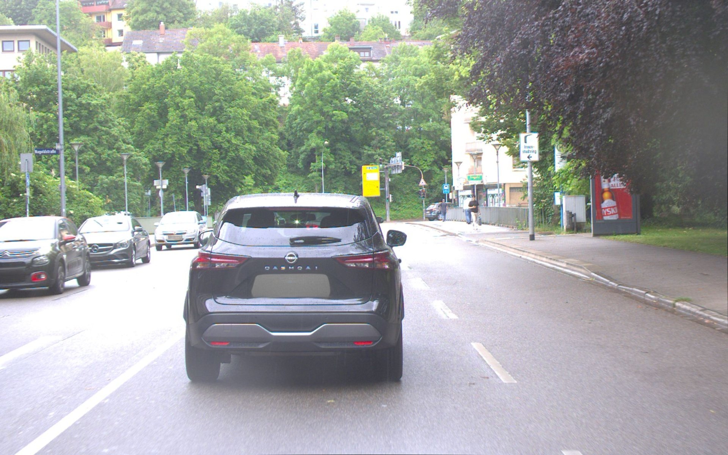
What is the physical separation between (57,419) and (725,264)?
707 inches

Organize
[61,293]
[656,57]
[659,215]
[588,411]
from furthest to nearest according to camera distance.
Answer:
[659,215]
[61,293]
[656,57]
[588,411]

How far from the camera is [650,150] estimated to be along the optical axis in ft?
117

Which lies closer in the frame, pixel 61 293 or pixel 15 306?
pixel 15 306

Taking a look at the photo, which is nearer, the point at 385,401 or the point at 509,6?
the point at 385,401

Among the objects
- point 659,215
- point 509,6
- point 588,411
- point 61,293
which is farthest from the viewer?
point 659,215

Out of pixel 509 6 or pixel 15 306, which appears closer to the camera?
pixel 15 306

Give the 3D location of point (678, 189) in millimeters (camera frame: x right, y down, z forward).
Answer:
(10675, -1107, 43800)

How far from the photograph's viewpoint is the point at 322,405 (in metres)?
9.96

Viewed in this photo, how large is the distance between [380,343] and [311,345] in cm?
53

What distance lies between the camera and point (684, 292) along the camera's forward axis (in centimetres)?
2014

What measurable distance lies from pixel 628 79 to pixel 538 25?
16.3ft

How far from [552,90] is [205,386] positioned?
21105 millimetres

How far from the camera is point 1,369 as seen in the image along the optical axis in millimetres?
12320

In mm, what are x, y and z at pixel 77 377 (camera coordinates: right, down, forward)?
(-2534, 1374, 11603)

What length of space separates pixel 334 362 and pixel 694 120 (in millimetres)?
17859

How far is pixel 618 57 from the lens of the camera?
21.3 meters

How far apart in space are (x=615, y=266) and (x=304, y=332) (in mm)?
16491

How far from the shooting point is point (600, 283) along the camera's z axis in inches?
917

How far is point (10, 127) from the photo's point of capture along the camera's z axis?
55.0 meters

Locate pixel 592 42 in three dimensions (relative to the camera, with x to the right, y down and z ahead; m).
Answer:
(4.04, -3.13, 22.70)

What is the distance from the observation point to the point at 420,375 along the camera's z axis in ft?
38.0

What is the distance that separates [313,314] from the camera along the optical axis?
1003 cm
